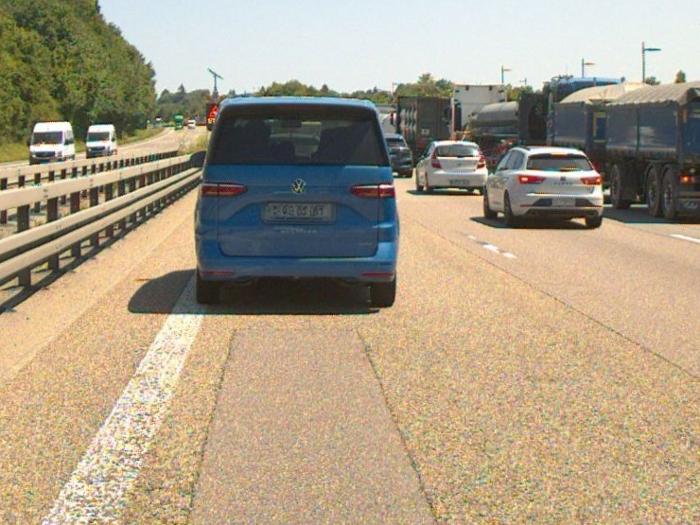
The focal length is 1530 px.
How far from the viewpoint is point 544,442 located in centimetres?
801

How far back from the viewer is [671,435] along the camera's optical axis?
8.14m

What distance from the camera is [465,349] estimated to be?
37.4ft

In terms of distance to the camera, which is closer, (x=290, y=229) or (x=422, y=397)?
(x=422, y=397)

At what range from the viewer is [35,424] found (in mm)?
8149

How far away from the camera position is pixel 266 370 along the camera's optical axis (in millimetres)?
10178

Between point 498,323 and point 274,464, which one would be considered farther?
point 498,323

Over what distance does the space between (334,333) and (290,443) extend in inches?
179

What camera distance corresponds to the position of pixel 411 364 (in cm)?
1066

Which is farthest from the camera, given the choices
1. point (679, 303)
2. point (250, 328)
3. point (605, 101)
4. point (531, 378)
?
point (605, 101)

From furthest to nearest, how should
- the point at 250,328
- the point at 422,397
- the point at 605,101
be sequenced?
1. the point at 605,101
2. the point at 250,328
3. the point at 422,397

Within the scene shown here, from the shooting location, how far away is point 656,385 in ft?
32.2

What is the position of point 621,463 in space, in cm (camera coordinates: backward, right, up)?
(-747, 130, -91)

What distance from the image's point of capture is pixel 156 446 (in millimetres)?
7701

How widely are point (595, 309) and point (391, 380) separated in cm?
466

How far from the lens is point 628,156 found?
36.8 m

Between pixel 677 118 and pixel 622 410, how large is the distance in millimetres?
22432

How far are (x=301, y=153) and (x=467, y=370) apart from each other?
3.67 metres

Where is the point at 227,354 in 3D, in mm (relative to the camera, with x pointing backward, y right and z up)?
(-10965, -880, -625)

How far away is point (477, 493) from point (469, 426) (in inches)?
63.9

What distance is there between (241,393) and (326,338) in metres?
2.69

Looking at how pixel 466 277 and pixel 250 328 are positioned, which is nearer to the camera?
pixel 250 328

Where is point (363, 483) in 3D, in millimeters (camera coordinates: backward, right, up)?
(-7144, 58, -969)
